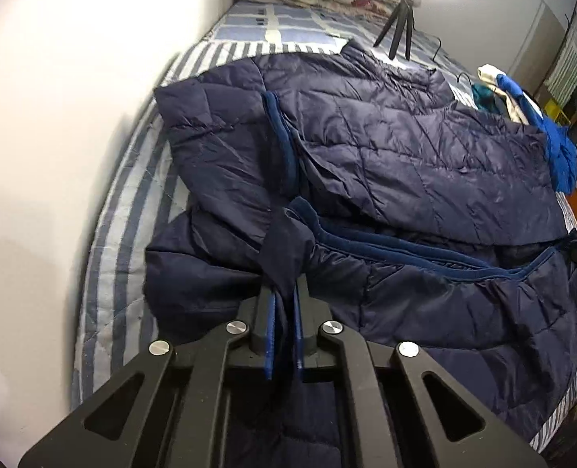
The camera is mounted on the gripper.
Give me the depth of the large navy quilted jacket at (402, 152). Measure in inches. Looks like 8.1 in.
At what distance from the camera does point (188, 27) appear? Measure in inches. Its depth is about 12.4 in.
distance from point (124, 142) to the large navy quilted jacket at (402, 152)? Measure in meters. Approximately 0.287 m.
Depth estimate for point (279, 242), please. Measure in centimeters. Point (279, 242) sits about 12.0 cm away.
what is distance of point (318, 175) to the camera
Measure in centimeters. 15.8 cm from the camera.
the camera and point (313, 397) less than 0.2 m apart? yes
